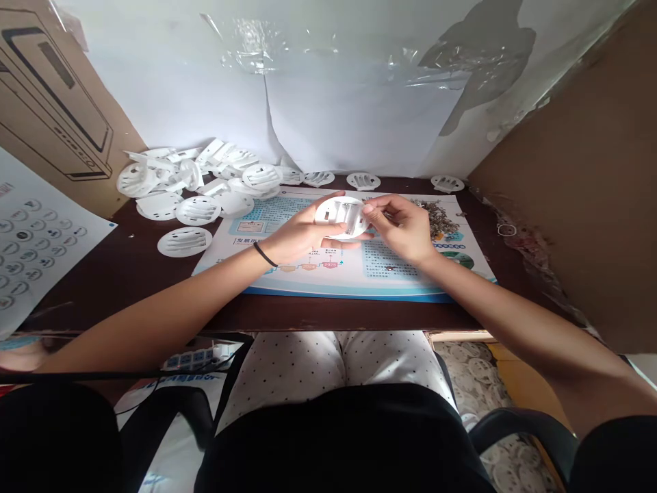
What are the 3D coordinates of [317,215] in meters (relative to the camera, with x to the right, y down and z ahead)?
(-0.013, -0.050, 0.269)

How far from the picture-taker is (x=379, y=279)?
0.30m

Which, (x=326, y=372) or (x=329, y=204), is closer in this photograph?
(x=329, y=204)

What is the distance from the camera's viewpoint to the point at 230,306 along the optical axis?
0.31 metres

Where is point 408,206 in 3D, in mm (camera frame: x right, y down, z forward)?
(92, -60, 250)

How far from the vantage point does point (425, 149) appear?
1.371 ft

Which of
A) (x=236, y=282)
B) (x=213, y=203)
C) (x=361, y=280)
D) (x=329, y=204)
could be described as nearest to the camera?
(x=236, y=282)

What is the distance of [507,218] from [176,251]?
553mm

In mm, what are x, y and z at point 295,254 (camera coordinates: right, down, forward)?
(-38, 13, 254)

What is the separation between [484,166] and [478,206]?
111 mm

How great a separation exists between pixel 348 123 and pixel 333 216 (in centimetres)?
25.0

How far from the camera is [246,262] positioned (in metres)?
0.24

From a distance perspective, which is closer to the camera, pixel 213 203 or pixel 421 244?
pixel 421 244

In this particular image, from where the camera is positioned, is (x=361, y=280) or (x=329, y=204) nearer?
(x=329, y=204)

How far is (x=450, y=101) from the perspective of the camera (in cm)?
33.5

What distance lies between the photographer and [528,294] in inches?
11.79

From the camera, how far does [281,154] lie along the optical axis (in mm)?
428

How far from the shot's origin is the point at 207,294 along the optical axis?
223mm

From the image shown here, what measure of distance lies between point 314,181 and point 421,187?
22.7 cm

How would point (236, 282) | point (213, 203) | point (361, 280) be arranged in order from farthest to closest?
1. point (213, 203)
2. point (361, 280)
3. point (236, 282)

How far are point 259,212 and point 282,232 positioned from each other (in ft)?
0.49

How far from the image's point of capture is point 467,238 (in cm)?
36.5

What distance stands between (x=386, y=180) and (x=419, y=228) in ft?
0.92
